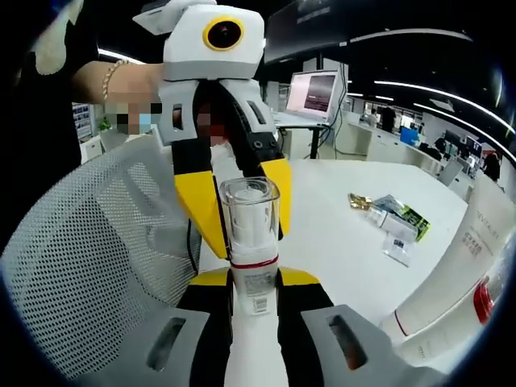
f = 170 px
Q1. Need the farther of the small pump bottle at (253, 243) and the laptop at (310, 93) from the camera.
(a) the small pump bottle
(b) the laptop
A1. b

Q2. Determine the physical width of the small pump bottle at (253, 243). Give it in inches.
A2. 1.1 inches

